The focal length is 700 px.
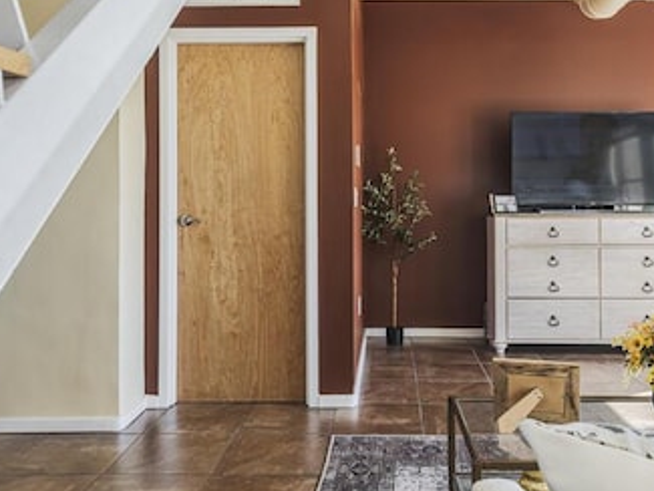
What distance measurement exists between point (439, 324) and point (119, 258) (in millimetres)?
2955

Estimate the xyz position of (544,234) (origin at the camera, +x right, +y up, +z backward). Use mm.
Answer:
(1622, 88, -5148)

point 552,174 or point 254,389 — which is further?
point 552,174

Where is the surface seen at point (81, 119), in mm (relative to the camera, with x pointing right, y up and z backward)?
(-409, 212, -1168)

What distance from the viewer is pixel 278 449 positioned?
3.36 meters

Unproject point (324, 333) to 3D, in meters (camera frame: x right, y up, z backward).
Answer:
(-0.01, -0.48, -3.99)

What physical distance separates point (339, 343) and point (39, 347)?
157 cm

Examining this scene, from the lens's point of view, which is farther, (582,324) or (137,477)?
(582,324)

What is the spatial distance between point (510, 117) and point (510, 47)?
0.58 metres

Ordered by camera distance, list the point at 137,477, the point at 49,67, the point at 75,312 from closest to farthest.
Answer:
the point at 49,67
the point at 137,477
the point at 75,312

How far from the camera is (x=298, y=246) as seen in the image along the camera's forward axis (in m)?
4.07

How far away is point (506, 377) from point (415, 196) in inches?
137

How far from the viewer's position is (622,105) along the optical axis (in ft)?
18.1

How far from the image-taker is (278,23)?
3.88 meters

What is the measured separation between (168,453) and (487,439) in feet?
5.84

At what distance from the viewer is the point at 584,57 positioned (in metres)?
5.52

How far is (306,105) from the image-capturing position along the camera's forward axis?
12.8 ft

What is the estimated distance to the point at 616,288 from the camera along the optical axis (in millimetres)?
5131

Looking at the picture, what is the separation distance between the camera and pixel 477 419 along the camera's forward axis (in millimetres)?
2313

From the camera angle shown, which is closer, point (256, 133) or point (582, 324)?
point (256, 133)

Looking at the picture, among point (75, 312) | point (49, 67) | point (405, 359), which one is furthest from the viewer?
point (405, 359)

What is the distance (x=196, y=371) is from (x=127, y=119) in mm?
1489

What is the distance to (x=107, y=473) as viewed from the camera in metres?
3.14
